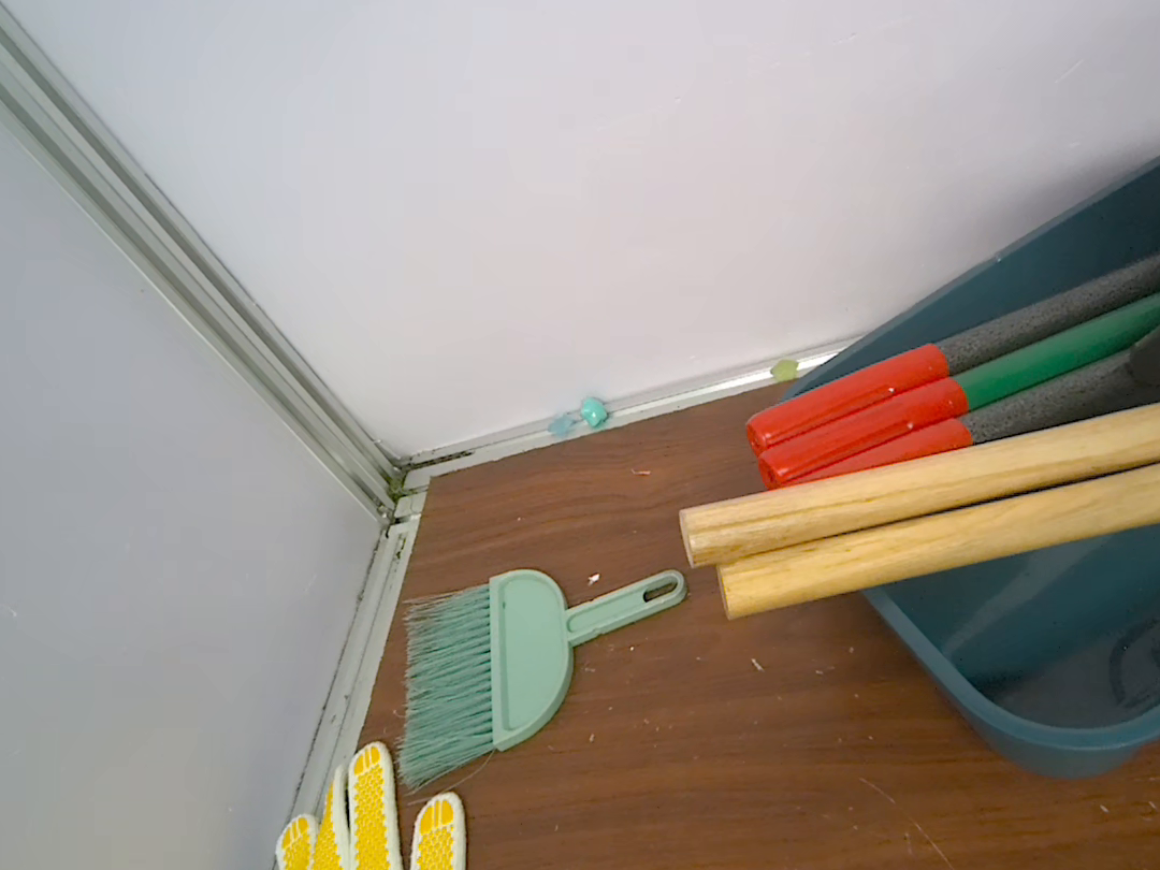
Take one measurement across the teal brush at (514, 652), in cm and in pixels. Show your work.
Physical size ≈ 18.7 cm
Edge pixels: (407, 698), (684, 581)
Size in the image = sqrt((684 - 407)^2 + (698 - 581)^2) = 301 px
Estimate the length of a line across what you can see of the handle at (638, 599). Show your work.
Physical size ≈ 7.9 cm
Edge pixels: (565, 630), (684, 581)
Size in the image = sqrt((684 - 565)^2 + (630 - 581)^2) = 129 px
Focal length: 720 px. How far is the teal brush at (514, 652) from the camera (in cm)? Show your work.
Distance = focal length * physical size / size in the image = 720 * 18.7 / 301 = 44.7 cm
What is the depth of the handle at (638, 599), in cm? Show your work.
Distance = focal length * physical size / size in the image = 720 * 7.9 / 129 = 44.1 cm
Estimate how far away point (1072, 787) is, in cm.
31.6
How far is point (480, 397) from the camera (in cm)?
59.2
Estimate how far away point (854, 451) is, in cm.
35.1
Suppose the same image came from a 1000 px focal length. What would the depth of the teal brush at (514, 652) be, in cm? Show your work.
Distance = focal length * physical size / size in the image = 1000 * 18.7 / 301 = 62.1 cm
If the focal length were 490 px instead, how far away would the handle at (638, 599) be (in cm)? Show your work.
Distance = focal length * physical size / size in the image = 490 * 7.9 / 129 = 30.0 cm
